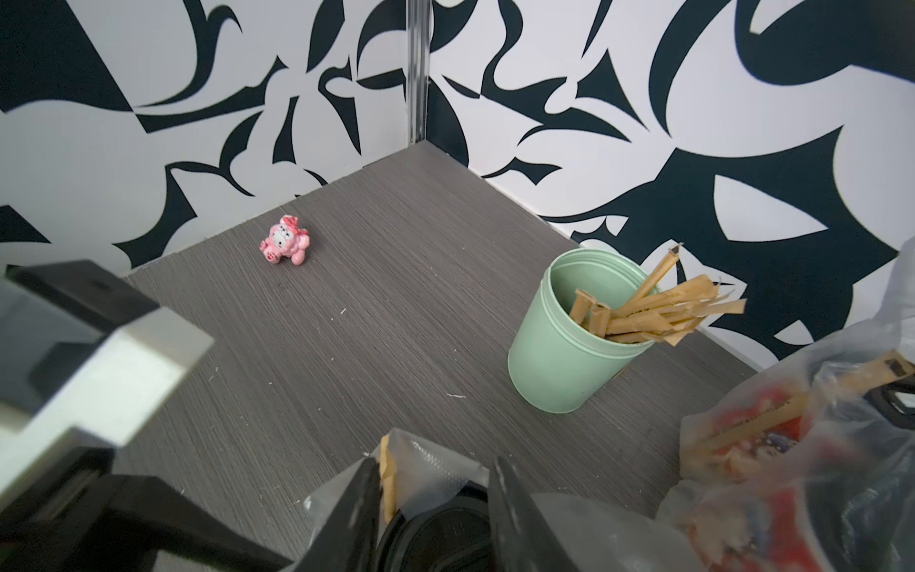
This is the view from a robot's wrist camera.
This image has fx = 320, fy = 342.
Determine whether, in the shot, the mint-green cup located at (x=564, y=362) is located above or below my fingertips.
above
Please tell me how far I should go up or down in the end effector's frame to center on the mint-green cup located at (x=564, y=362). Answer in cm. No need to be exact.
down 10 centimetres
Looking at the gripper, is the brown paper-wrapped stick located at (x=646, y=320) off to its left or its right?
right
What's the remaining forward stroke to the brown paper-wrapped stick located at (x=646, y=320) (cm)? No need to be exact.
around 12 centimetres
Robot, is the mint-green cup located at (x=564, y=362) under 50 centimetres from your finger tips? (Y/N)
Y
